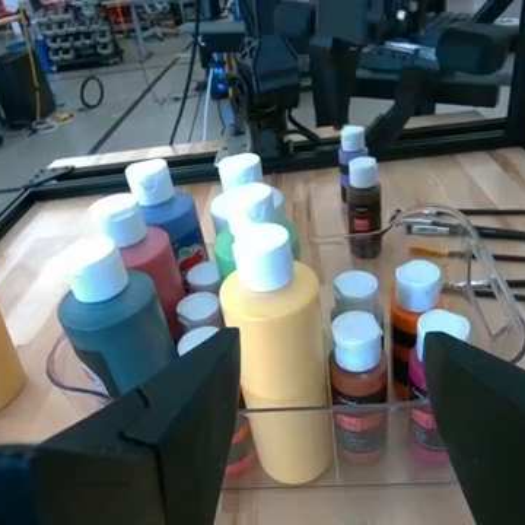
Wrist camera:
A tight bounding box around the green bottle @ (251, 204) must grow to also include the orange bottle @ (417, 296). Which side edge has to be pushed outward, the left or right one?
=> Right.
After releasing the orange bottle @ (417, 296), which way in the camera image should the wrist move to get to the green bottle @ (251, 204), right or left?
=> Left.
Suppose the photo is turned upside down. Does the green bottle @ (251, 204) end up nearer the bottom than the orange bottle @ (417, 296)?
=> Yes.
